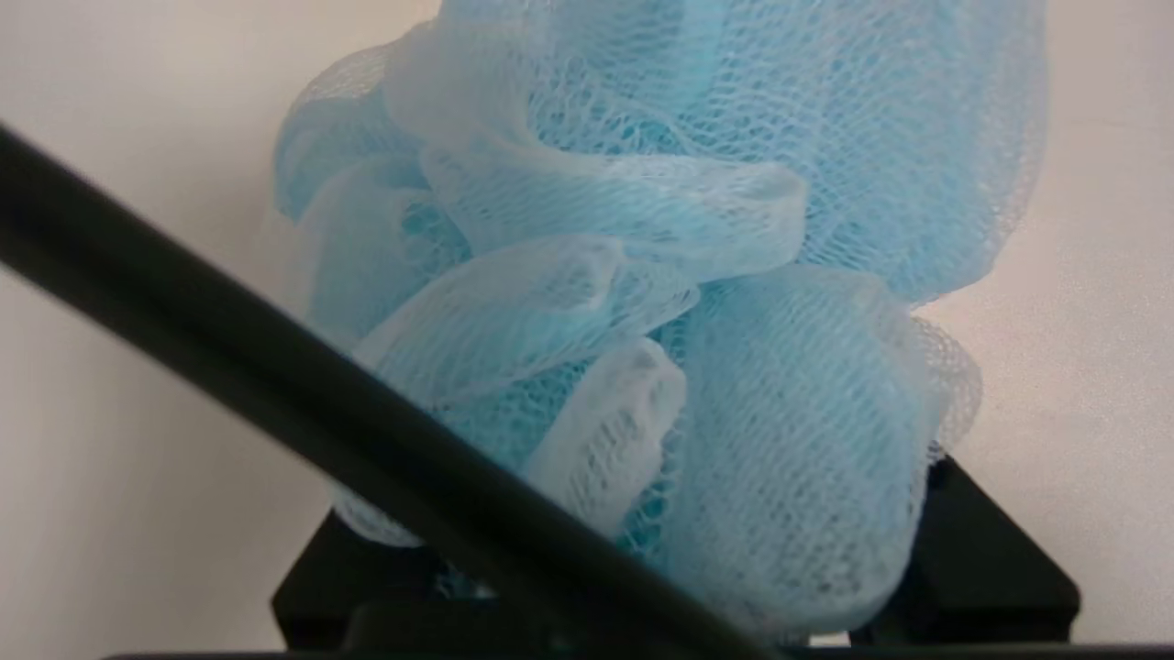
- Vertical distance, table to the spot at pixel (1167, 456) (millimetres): 0
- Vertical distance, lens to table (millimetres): 239
